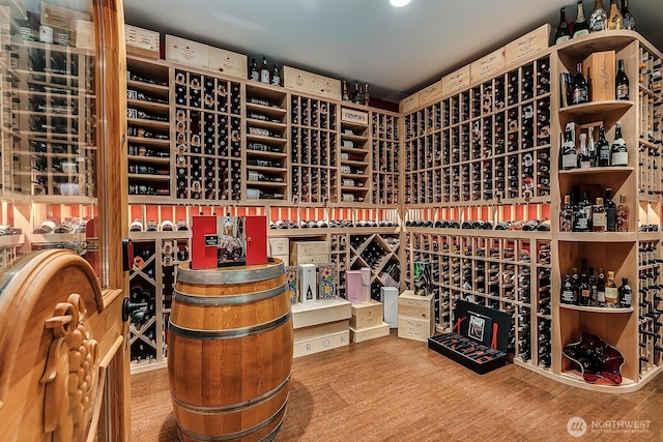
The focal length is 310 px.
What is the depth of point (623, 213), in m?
2.54
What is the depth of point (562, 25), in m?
2.76
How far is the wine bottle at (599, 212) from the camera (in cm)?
252.9
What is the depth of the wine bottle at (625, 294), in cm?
255.5
